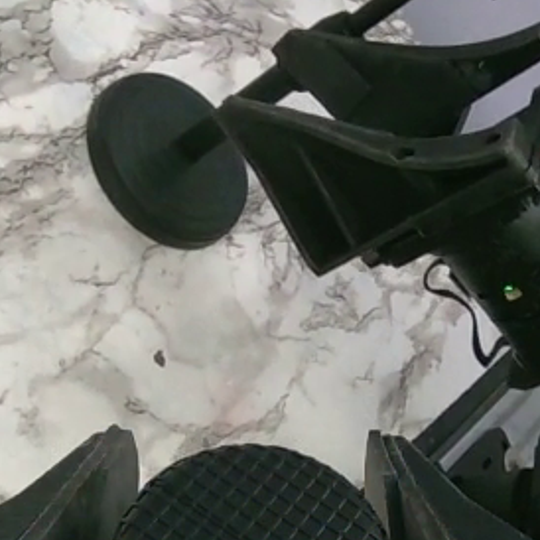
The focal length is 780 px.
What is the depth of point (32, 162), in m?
0.407
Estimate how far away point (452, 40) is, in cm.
74.8
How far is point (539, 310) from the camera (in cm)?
34.1
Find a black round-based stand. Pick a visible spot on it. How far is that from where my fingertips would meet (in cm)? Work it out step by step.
Where the fingertips would meet: pixel (251, 452), depth ≈ 14.9 cm
Black round-based stand: pixel (168, 166), depth ≈ 45.7 cm
Ahead = object depth - fingertip depth = 45.7 - 14.9 = 30.8 cm
Right of the fingertips ≈ -6.3 cm
Down from the fingertips ≈ -13.0 cm
Straight-line distance = sqrt(ahead^2 + right^2 + down^2) = sqrt(30.8^2 + (-6.3)^2 + (-13.0)^2) = 34.0 cm
